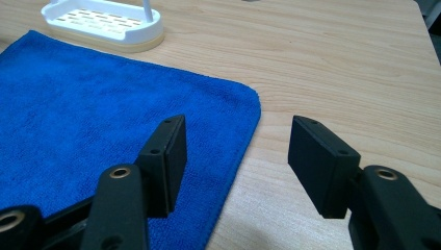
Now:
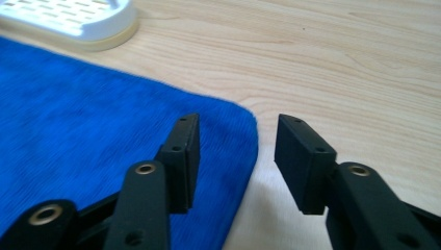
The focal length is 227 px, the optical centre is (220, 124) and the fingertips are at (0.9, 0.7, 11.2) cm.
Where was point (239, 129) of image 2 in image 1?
[247, 98]
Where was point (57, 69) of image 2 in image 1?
[104, 62]
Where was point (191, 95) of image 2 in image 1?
[210, 78]
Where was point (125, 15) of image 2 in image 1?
[157, 27]
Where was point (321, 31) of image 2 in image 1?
[303, 44]
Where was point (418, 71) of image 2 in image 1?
[373, 69]
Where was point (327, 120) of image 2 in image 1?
[308, 97]
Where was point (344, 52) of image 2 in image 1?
[320, 57]
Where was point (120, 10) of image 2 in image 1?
[154, 23]
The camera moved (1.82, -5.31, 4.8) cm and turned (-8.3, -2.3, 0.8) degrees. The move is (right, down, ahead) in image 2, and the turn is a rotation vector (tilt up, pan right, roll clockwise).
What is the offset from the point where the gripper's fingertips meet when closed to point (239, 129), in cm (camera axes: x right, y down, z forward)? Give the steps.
Same point in image 1: (247, 98)
Lens distortion: small
Corrected for the turn = (247, 98) rotated by (8.3, 2.3, -0.8) degrees = (257, 63)
Disparity in y = 63 − 129 = -66 px
Pixels from centre = 63 − 124 = -61 px
Depth = (focal length × move down − pixels from centre × move ahead) ÷ disparity = (227 × (-5.31) − (-61) × 4.8) ÷ (-66) = (-1205.37 − (-292.8)) ÷ (-66) = -912.57 ÷ (-66) = 13.8 cm
Right of the camera = (x − centre x) × depth ÷ focal length = (239 − 220) × 13.8 ÷ 227 = 1.2 cm
Down from the camera = (y − centre y) × depth ÷ focal length = (129 − 124) × 13.8 ÷ 227 = 0.3 cm
From the fingertips = (right, down, depth) − fingertips = (1.2, 0.3, 13.8) − (0.9, 0.7, 11.2) = (0.3, -0.4, 2.6) cm
Between the fingers? no
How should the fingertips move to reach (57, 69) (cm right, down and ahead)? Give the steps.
Same point in image 1: (104, 62)
Lens distortion: small
Corrected for the turn = (104, 62) rotated by (8.3, 2.3, -0.8) degrees = (109, 28)
Disparity in x = 109 − 57 = 52 px
Pixels from centre = 109 − 220 = -111 px
Depth = (focal length × move right − pixels from centre × move ahead) ÷ disparity = (227 × 1.82 − (-111) × 4.8) ÷ 52 = (413.14 − (-532.8)) ÷ 52 = 945.94 ÷ 52 = 18.2 cm
Right of the camera ≈ -13.2 cm
Down from the camera ≈ -4.5 cm
From the fingertips = (right, down, depth) − fingertips = (-13.2, -4.5, 18.2) − (0.9, 0.7, 11.2) = (-14.1, -5.2, 7.0) cm
Between the fingers? no
